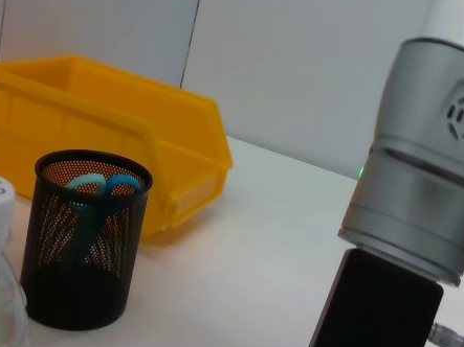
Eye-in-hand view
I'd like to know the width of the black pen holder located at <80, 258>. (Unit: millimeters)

76

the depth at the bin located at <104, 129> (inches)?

22.0

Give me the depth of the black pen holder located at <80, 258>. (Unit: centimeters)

43.6

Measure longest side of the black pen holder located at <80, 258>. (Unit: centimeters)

13.0

